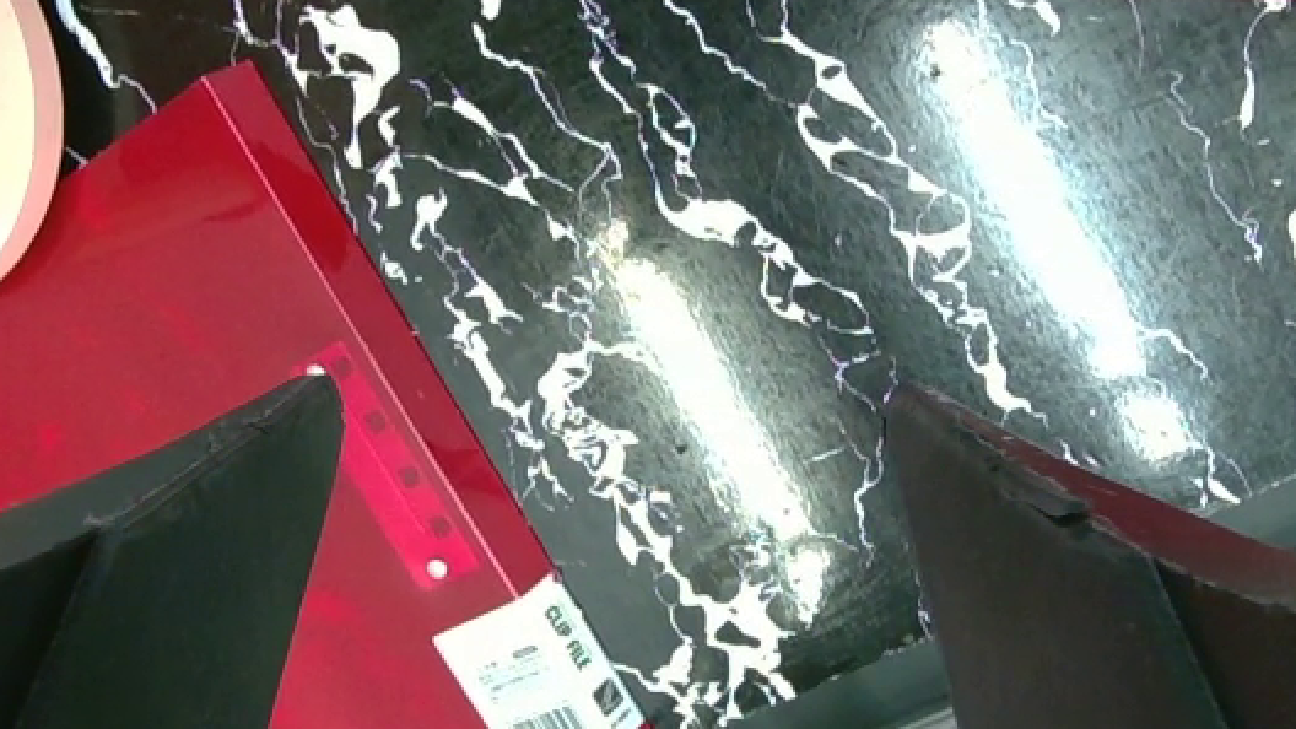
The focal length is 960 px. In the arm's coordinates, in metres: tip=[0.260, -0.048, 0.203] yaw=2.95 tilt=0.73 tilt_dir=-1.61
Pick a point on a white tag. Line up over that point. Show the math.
White tag: pixel (531, 666)
Going straight down, the gripper lands at: (691, 256)
Error right in the picture ~ -0.056 m
Error up in the picture ~ -0.158 m
Picture right, in the arm's axes = (cos(yaw), sin(yaw)) = (cos(2.95), sin(2.95)) = (-0.982, 0.190)
Picture up, in the arm's axes = (-sin(yaw), cos(yaw)) = (-0.190, -0.982)
Move = error right * picture right + error up * picture up = -0.056 * (-0.982, 0.190) + (-0.158) * (-0.190, -0.982) = (0.085, 0.145) m
Target = tip + move = (0.260, -0.048) + (0.085, 0.145) = (0.345, 0.097) m
Length of the move = sqrt(0.085**2 + 0.145**2) = 0.168 m
Lined up already (within 0.02 m)? 0.168 >= 0.02, so no
